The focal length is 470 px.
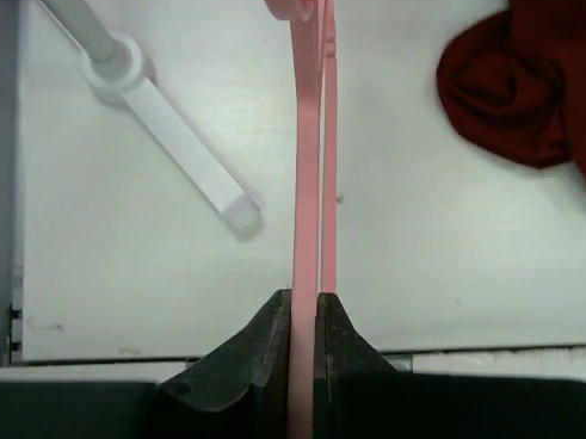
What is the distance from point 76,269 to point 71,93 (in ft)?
0.532

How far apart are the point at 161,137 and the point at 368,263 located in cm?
21.4

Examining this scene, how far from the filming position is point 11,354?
1.394 ft

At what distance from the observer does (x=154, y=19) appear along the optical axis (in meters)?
0.452

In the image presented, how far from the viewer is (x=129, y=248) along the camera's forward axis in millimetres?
427

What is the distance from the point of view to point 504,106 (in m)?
0.397

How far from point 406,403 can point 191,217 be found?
0.409 metres

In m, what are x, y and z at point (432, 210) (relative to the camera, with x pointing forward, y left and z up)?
(0.423, -0.128, 0.008)

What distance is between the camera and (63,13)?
33.2 centimetres

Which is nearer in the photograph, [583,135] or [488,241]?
[583,135]

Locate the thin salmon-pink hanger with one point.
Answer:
(307,180)

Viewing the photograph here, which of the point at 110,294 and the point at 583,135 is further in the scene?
the point at 110,294

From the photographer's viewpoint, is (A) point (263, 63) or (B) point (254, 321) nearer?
(B) point (254, 321)

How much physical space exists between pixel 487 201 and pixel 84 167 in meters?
0.371

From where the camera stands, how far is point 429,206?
0.424 m

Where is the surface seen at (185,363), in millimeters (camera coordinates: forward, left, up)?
(413, 95, -128)

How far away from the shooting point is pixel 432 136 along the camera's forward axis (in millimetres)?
432

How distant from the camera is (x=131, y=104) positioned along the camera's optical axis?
423mm
